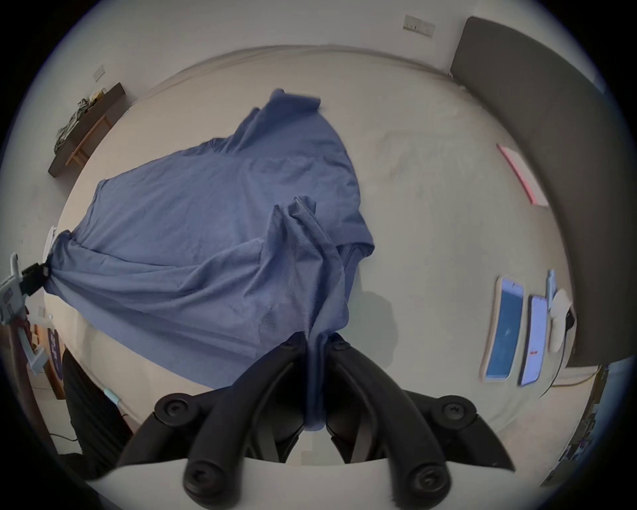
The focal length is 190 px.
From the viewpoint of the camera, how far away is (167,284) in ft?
0.59

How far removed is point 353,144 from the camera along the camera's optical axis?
0.880 feet

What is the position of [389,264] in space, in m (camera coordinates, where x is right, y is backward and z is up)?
(0.081, -0.206, -0.010)

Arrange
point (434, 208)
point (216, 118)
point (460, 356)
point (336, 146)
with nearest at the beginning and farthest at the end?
point (460, 356) < point (434, 208) < point (336, 146) < point (216, 118)

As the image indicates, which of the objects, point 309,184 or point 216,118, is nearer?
point 309,184

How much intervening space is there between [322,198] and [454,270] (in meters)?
0.19

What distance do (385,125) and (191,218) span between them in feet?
1.21

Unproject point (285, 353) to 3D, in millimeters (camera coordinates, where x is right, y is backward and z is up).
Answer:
(-16, -82, -47)

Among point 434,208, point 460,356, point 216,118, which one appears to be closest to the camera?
point 460,356

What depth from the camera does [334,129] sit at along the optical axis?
281 millimetres

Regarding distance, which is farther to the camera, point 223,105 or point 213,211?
point 223,105

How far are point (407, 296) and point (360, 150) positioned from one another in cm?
22.7

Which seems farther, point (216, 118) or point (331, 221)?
point (216, 118)

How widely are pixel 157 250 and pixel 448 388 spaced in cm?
43.3

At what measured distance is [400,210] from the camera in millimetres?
229

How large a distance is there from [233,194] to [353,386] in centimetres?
25.3

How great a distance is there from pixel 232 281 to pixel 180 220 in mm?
140

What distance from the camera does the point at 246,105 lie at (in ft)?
1.05

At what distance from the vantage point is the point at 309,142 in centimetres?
25.9

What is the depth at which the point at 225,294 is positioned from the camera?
0.18 metres

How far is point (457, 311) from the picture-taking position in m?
0.19

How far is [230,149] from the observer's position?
261 millimetres

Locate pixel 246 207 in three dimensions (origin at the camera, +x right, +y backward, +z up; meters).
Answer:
(-0.091, -0.221, 0.061)
